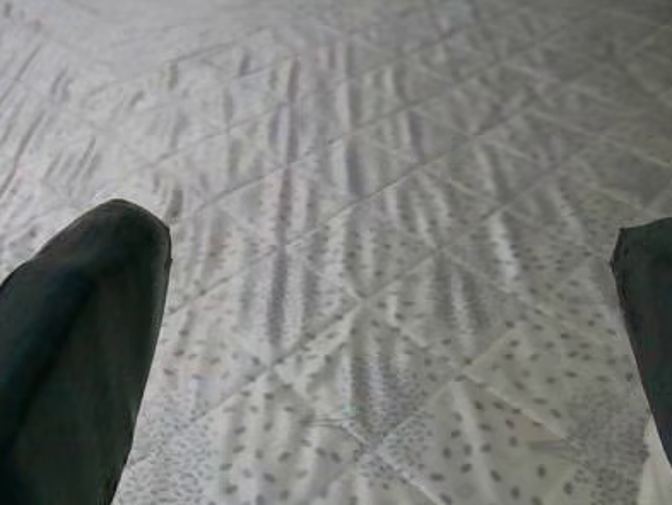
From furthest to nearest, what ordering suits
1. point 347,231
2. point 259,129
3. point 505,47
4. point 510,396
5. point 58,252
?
point 505,47 > point 259,129 > point 347,231 > point 510,396 > point 58,252

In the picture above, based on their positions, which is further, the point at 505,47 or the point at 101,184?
the point at 505,47

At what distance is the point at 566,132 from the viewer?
76.4cm

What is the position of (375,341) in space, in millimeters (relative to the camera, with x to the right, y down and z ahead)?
(30, 67, 533)

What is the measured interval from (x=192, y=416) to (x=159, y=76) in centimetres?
50.5

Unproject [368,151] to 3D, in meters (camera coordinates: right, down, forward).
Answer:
(0.034, -0.106, 0.727)

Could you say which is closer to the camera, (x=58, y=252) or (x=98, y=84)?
(x=58, y=252)

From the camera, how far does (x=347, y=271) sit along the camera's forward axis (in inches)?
23.21

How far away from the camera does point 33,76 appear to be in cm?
85.0

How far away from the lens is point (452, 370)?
514 mm

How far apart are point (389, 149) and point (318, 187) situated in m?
0.100

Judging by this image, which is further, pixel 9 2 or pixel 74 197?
pixel 9 2

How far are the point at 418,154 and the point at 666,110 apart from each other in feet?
1.048

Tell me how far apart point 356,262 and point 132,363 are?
51.1cm

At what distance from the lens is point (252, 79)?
0.843 meters

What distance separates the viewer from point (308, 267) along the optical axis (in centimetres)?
59.3

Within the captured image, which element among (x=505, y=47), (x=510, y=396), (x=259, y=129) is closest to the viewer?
(x=510, y=396)

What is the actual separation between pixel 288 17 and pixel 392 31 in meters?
0.153

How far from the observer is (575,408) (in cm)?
49.1

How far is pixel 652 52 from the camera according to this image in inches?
36.15

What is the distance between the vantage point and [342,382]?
0.504 m

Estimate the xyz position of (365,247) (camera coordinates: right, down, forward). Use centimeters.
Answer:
(2.6, -0.5, 61.2)

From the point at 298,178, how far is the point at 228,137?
4.27 inches
